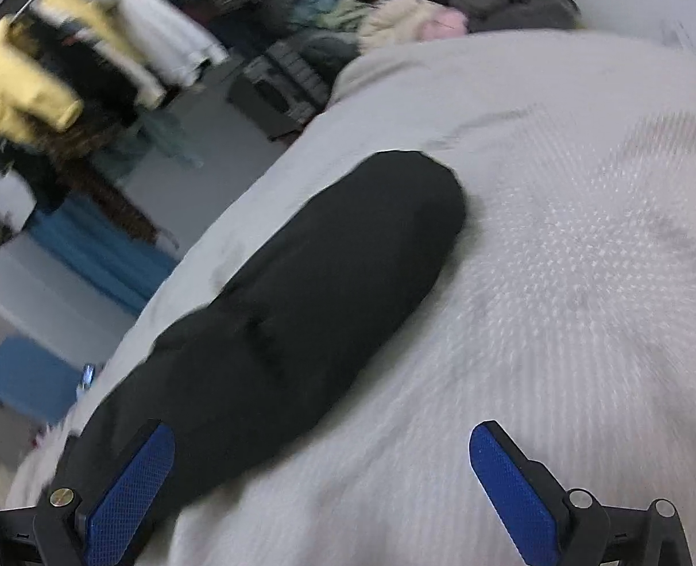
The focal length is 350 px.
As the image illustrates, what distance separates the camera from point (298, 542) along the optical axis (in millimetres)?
151

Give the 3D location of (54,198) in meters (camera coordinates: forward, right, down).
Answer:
(1.291, -1.447, -0.483)

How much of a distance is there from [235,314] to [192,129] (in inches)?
80.92

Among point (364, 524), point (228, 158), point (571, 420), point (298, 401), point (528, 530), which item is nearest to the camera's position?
point (528, 530)

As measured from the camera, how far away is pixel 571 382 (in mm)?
132

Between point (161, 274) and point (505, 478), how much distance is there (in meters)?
2.24

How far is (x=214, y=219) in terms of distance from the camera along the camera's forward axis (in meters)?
2.11

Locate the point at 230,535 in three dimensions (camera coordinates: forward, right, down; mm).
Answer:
(173, -72, 158)

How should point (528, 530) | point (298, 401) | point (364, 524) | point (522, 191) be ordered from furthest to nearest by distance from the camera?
1. point (522, 191)
2. point (298, 401)
3. point (364, 524)
4. point (528, 530)

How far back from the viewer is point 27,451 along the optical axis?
953mm

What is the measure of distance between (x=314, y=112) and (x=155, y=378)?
1593mm

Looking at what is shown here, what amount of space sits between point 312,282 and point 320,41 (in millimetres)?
1671

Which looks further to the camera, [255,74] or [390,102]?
[255,74]

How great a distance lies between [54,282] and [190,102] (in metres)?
1.29

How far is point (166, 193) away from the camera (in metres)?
1.91

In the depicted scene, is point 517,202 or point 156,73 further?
point 156,73

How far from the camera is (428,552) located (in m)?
0.12

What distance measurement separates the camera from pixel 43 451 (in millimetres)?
746

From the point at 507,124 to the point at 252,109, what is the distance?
181.8 centimetres

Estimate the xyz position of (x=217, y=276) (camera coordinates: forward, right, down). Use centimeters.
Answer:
(49.0, -18.9, -1.2)

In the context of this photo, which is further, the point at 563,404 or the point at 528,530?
the point at 563,404

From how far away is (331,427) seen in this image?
19.5 centimetres

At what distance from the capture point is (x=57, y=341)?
117.6 cm
